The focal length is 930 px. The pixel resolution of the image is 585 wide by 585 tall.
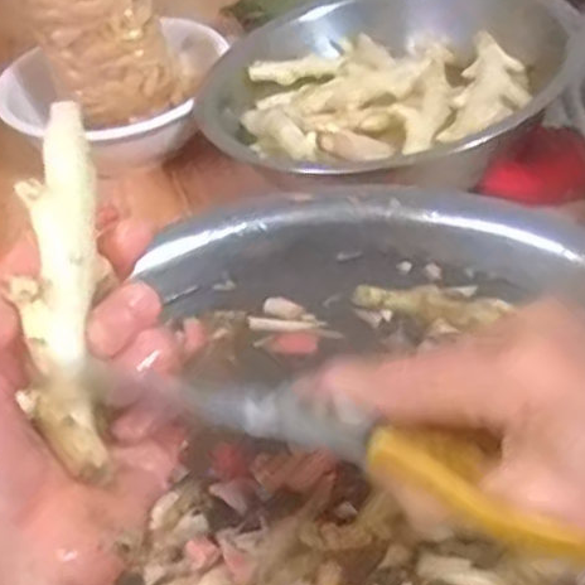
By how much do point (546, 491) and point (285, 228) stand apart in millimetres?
252

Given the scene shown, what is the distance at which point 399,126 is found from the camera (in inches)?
26.82

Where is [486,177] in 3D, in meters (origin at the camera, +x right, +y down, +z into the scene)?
(0.139, -0.083, 0.668)

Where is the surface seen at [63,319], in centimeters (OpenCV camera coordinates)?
(-7.8, 0.9, 31.7)

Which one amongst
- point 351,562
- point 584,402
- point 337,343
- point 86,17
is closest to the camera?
point 584,402

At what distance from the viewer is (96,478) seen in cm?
30.9

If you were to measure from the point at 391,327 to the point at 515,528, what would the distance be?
0.612 feet

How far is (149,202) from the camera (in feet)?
2.326

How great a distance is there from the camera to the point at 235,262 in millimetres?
512

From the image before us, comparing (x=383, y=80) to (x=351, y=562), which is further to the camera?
(x=383, y=80)

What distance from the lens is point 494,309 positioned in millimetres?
476

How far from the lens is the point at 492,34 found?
71.9cm

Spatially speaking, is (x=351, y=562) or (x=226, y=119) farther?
(x=226, y=119)

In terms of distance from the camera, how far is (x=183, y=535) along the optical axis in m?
0.399

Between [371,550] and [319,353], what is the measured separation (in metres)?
0.121

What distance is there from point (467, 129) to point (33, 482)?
45.7 centimetres

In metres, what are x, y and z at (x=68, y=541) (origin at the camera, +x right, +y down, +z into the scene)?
(-0.069, 0.076, 0.288)

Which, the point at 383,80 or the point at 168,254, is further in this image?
the point at 383,80

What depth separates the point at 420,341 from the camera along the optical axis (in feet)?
1.537

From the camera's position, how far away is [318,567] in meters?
0.381

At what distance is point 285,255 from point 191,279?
54 mm

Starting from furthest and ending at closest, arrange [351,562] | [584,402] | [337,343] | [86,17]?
[86,17] → [337,343] → [351,562] → [584,402]

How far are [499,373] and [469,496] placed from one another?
0.041 metres
